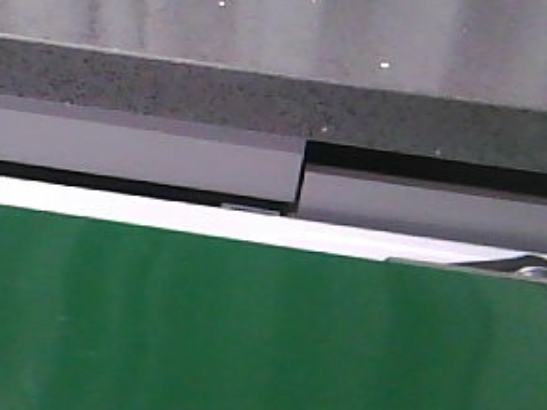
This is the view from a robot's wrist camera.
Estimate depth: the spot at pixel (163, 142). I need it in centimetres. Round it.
Roughly 59 centimetres.
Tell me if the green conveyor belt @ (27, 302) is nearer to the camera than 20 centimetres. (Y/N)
N.
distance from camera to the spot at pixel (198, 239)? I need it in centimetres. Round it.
40 centimetres.
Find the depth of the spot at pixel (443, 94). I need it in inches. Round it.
That's 22 inches.
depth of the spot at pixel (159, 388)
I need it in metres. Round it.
Depth: 0.30 metres.
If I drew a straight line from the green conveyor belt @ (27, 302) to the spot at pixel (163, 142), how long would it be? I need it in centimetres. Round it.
Estimated: 26 centimetres.
